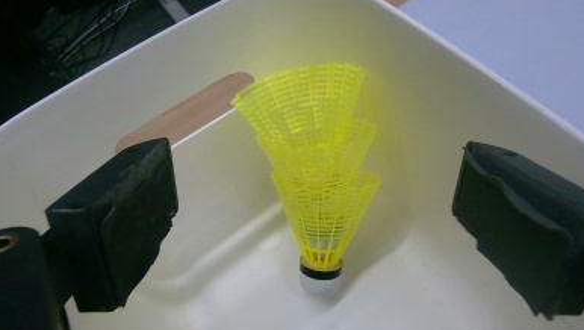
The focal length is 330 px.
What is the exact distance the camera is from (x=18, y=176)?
14.2 cm

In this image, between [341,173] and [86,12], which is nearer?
[341,173]

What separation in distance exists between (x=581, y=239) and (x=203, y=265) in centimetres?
21.8

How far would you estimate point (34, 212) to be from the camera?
0.151m

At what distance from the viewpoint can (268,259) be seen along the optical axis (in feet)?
0.764

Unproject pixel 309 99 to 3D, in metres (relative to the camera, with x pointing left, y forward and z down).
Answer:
(-0.009, 0.177, -0.035)

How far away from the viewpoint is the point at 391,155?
0.194 meters

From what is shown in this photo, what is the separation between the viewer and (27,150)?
138mm

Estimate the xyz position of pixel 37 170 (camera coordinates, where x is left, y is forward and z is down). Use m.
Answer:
(0.113, 0.145, 0.002)

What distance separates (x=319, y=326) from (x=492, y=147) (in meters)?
0.164

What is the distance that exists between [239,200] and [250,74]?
0.091 meters

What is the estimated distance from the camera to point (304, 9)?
0.510 feet

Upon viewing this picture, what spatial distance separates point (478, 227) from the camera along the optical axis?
0.283 ft

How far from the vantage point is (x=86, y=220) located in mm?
63

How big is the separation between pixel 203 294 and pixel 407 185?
156 millimetres

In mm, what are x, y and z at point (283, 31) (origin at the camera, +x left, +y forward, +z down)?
(4, 165, -67)

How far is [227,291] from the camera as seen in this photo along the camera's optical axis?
226 mm

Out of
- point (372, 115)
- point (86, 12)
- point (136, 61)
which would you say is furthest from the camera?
point (86, 12)

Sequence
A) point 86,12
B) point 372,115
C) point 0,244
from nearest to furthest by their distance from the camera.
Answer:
1. point 0,244
2. point 372,115
3. point 86,12

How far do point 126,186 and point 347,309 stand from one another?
177 millimetres

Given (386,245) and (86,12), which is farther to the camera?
(86,12)

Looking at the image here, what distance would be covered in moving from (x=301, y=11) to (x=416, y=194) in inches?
4.75

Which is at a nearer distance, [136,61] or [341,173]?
[136,61]
